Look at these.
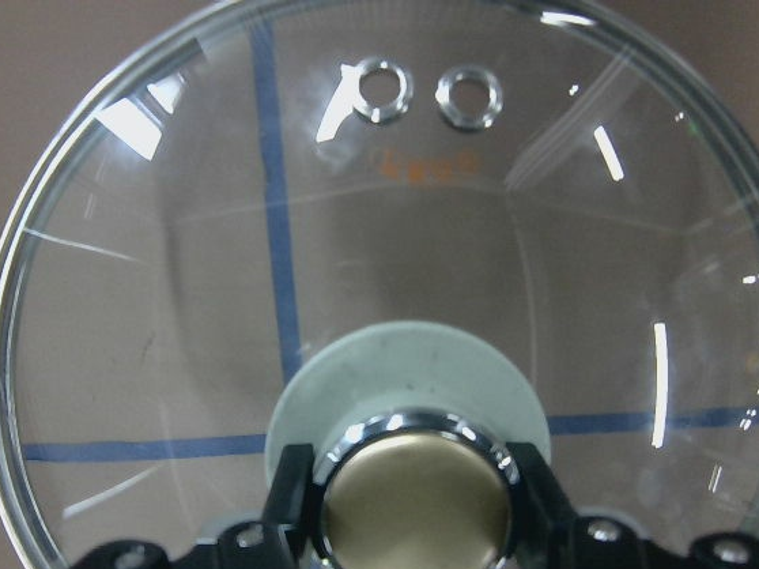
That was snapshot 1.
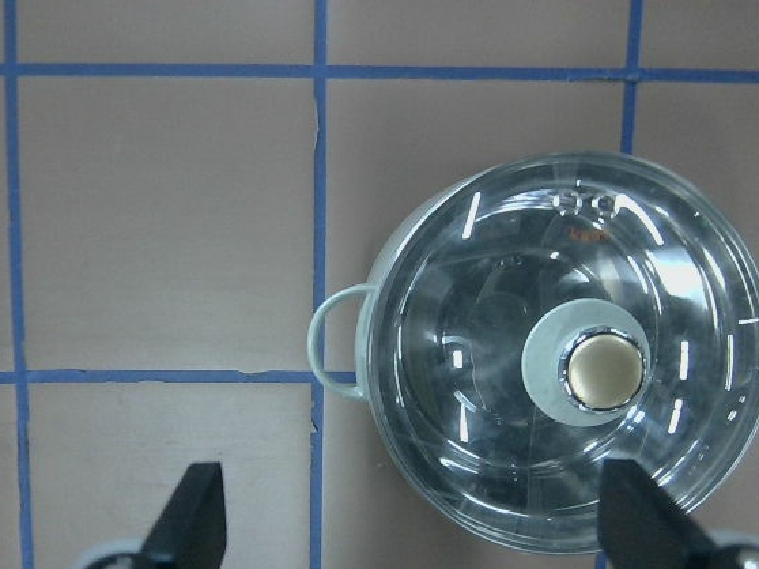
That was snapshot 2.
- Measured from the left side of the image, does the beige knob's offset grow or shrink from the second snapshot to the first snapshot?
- shrink
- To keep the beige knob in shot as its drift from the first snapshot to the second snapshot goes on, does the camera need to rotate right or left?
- right
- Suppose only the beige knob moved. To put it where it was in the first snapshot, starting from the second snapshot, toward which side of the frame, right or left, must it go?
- left
